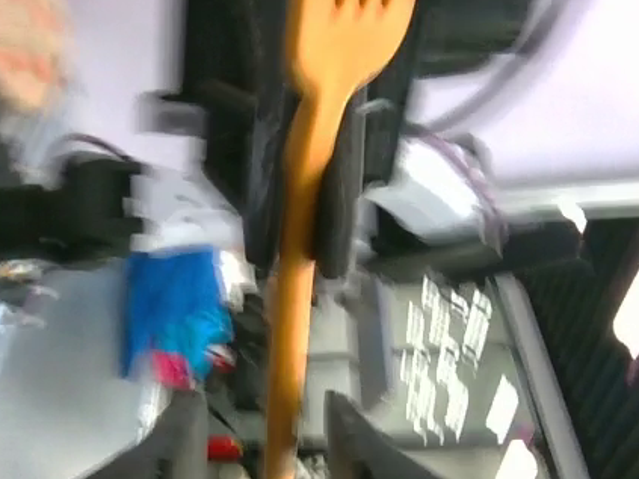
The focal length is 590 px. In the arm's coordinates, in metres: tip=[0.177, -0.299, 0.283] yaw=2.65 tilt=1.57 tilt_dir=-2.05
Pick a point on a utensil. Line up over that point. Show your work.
Utensil: pixel (349, 8)
Going straight down, the gripper lands: left of the image
Gap right in the image ≈ -0.081 m (measured parallel to the ground, though from here the point appears right of the landing spot)
Gap up in the image ≈ 0.024 m
Image right, in the arm's axes = (cos(yaw), sin(yaw)) = (cos(2.65), sin(2.65)) = (-0.882, 0.472)
Image up, in the arm's axes = (-sin(yaw), cos(yaw)) = (-0.472, -0.882)
Move = gap right × image right + gap up × image up = -0.081 × (-0.882, 0.472) + 0.024 × (-0.472, -0.882) = (0.060, -0.059) m
Target = tip + move = (0.177, -0.299) + (0.060, -0.059) = (0.237, -0.358) m
Length of the move = √(0.060² + (-0.059)²) = 0.084 m
Lined up already (within 0.02 m)? 0.084 ≥ 0.02, so no
